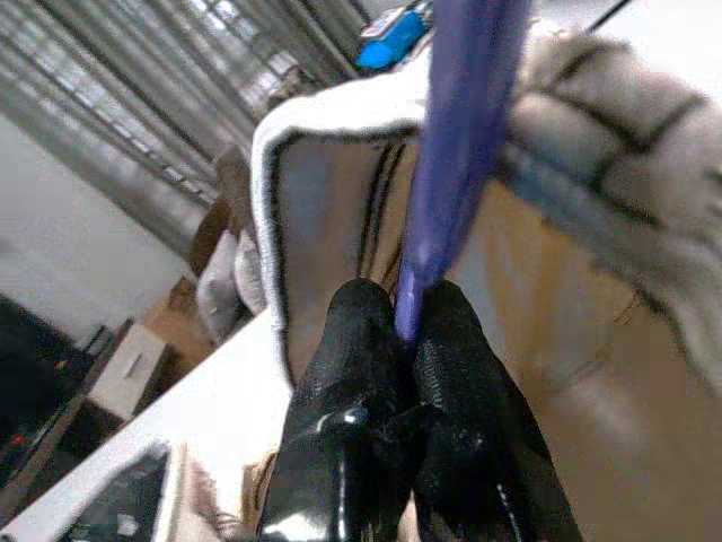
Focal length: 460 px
(1) The point at <436, 191> — depth (inches)?
Solution: 2.4
(2) The point at <263, 478> — depth (inches)?
Solution: 15.9
(3) The point at <441, 243> — depth (inches)?
Solution: 2.7
(4) The point at <401, 513> — depth (inches)?
Solution: 2.3
(5) The point at <521, 407> — depth (inches)?
Solution: 2.5
(6) The point at <422, 262> — depth (inches)?
Solution: 2.8
(7) What's the camera depth reading for the point at <283, 155> (inches)?
Solution: 3.6
